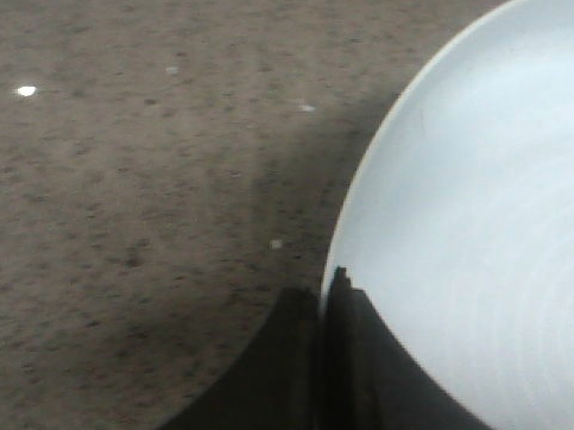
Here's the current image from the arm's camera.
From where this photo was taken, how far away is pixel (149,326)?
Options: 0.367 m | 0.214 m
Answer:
0.214 m
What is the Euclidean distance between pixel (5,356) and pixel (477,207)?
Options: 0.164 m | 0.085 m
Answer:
0.164 m
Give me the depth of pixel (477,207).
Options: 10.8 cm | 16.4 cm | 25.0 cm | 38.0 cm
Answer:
16.4 cm
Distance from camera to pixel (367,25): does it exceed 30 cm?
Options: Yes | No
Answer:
No
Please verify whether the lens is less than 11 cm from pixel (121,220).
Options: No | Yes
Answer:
No
